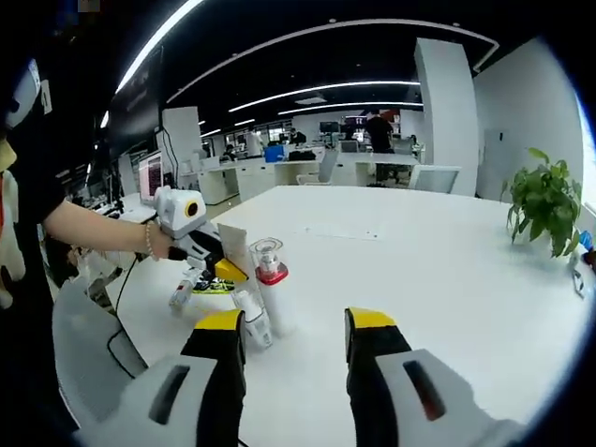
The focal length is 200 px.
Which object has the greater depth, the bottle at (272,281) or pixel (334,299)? Pixel (334,299)
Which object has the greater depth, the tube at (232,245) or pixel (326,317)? Pixel (326,317)
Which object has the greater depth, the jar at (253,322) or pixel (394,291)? Pixel (394,291)
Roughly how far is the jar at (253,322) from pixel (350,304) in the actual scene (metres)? About 0.195 m
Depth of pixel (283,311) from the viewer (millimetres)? About 274 mm
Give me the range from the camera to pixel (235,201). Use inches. About 148.1 in
